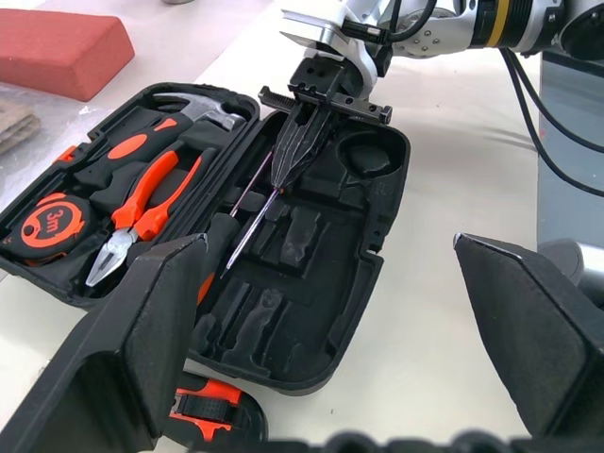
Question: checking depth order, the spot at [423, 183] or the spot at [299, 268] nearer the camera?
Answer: The spot at [299, 268].

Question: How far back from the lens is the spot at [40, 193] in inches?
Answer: ~12.2 inches.

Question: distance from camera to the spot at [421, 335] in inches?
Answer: ~9.8 inches.

